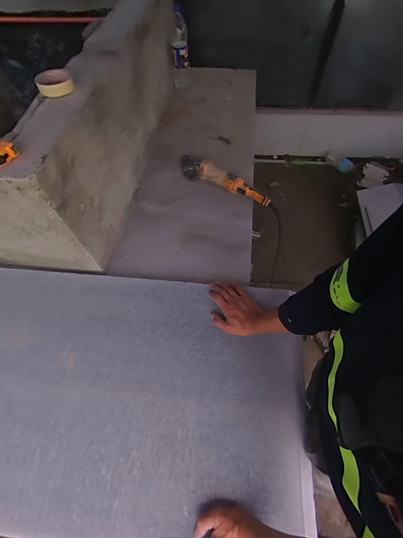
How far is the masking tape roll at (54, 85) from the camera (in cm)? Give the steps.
Opposite edges: (35, 83), (73, 83)
Real size ≈ 9.9 cm
Size in pixels = 73 - 35 = 38 px
Focal length ≈ 250 px
Distance = focal length × real size / size in pixels = 250 × 9.9 / 38 = 65.1 cm
